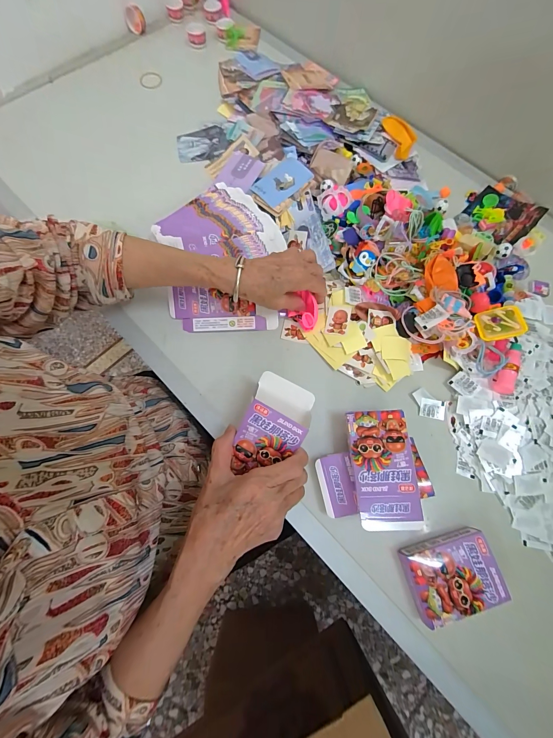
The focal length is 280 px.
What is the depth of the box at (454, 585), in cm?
30.3
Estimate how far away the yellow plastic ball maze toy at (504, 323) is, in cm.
35.3
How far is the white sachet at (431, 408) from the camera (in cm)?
36.7
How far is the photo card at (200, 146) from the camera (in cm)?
48.8
